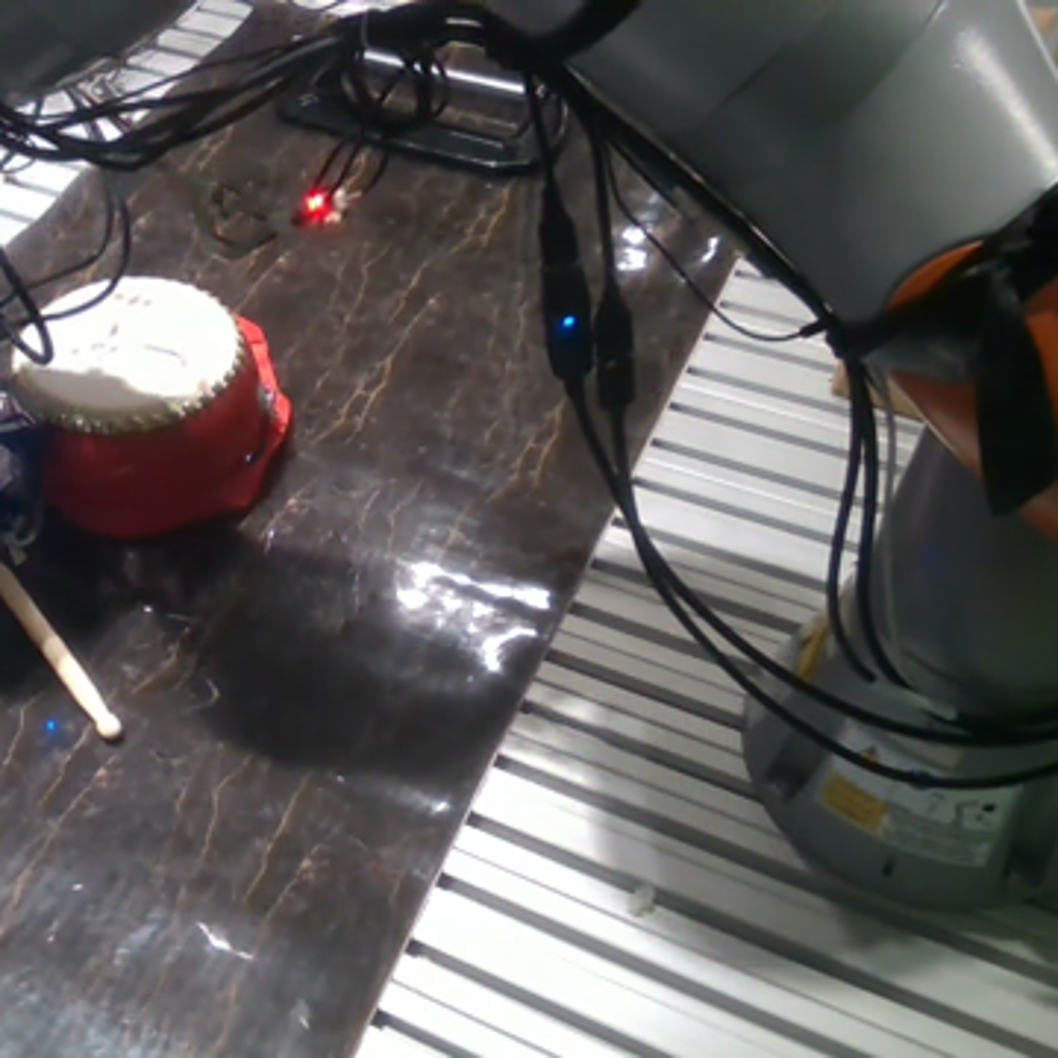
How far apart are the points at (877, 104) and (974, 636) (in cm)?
29.3
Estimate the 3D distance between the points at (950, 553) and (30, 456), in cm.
57.1
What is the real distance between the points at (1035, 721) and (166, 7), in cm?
52.9
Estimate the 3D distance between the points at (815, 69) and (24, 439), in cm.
57.8
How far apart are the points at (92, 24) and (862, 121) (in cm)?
31.0
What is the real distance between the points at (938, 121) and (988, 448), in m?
0.122
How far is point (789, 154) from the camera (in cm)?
50.3
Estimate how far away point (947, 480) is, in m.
0.535
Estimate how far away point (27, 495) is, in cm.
93.1
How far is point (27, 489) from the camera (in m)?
0.928
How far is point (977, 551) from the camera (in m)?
0.664
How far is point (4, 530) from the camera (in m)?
0.938
